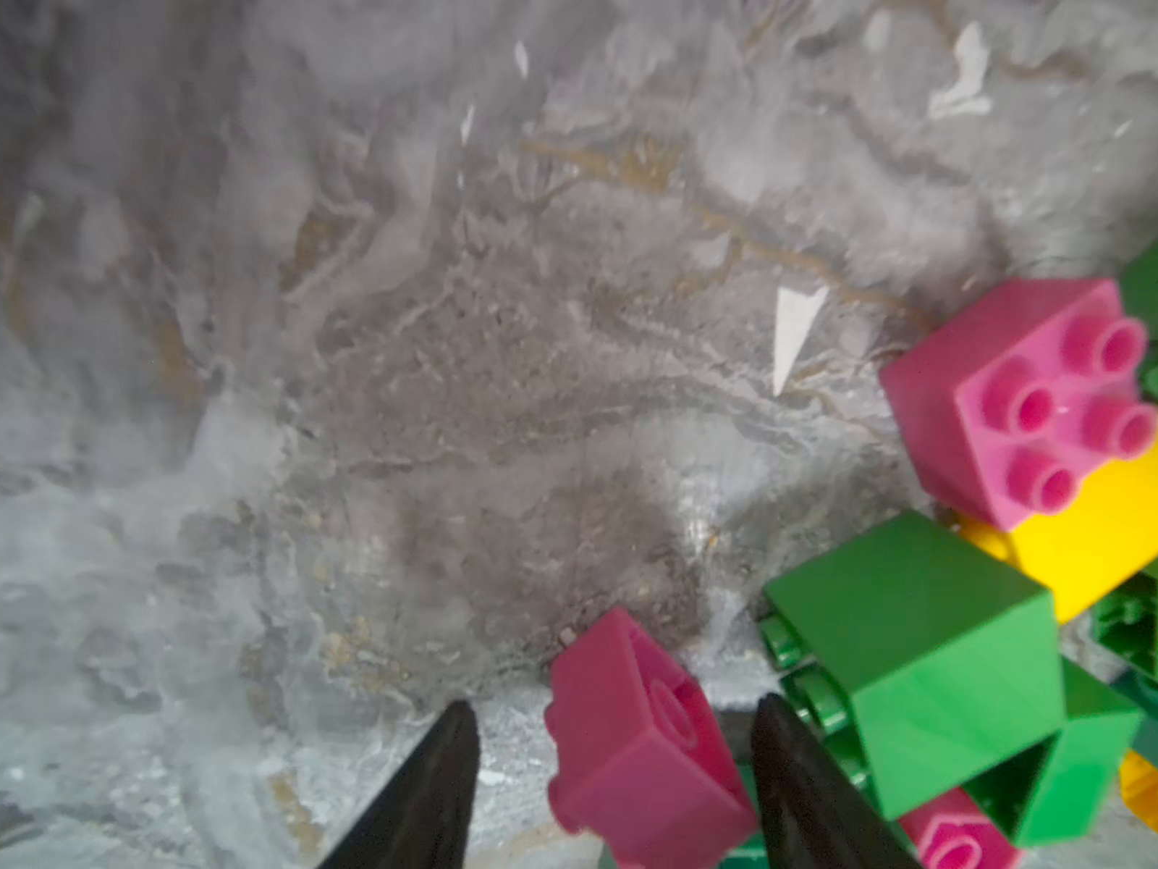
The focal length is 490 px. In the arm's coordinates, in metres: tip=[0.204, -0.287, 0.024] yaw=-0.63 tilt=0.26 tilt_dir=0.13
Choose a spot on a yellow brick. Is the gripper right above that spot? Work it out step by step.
Yellow brick: at (1079, 550)
Spot straight below the gripper: (608, 730)
Offset right in the image ≈ 0.100 m
Offset up in the image ≈ 0.027 m
Image right, in the arm's axes = (cos(yaw), sin(yaw)) = (cos(-0.63), sin(-0.63)) = (0.808, -0.589)
Image up, in the arm's axes = (-sin(yaw), cos(yaw)) = (0.589, 0.808)
Move = offset right × image right + offset up × image up = 0.100 × (0.808, -0.589) + 0.027 × (0.589, 0.808) = (0.097, -0.037) m
Target = tip + move = (0.204, -0.287) + (0.097, -0.037) = (0.301, -0.324) m
Length of the move = √(0.097² + (-0.037)²) = 0.104 m
Lined up (within 0.02 m)? 0.104 ≥ 0.02, so no
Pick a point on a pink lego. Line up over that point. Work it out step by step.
Pink lego: at (1016, 402)
Spot straight below the gripper: (608, 730)
Offset right in the image ≈ 0.065 m
Offset up in the image ≈ 0.060 m
Image right, in the arm's axes = (cos(yaw), sin(yaw)) = (cos(-0.63), sin(-0.63)) = (0.808, -0.589)
Image up, in the arm's axes = (-sin(yaw), cos(yaw)) = (0.589, 0.808)
Move = offset right × image right + offset up × image up = 0.065 × (0.808, -0.589) + 0.060 × (0.589, 0.808) = (0.088, 0.010) m
Target = tip + move = (0.204, -0.287) + (0.088, 0.010) = (0.292, -0.277) m
Length of the move = √(0.088² + 0.010²) = 0.089 m
Already lined up (within 0.02 m)? 0.089 ≥ 0.02, so no
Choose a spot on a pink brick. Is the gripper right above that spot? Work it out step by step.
Pink brick: at (958, 840)
Spot straight below the gripper: (608, 730)
Offset right in the image ≈ 0.082 m
Offset up in the image ≈ -0.038 m
Image right, in the arm's axes = (cos(yaw), sin(yaw)) = (cos(-0.63), sin(-0.63)) = (0.808, -0.589)
Image up, in the arm's axes = (-sin(yaw), cos(yaw)) = (0.589, 0.808)
Move = offset right × image right + offset up × image up = 0.082 × (0.808, -0.589) + (-0.038) × (0.589, 0.808) = (0.044, -0.079) m
Target = tip + move = (0.204, -0.287) + (0.044, -0.079) = (0.248, -0.366) m
Length of the move = √(0.044² + (-0.079)²) = 0.090 m
Lined up (within 0.02 m)? 0.090 ≥ 0.02, so no
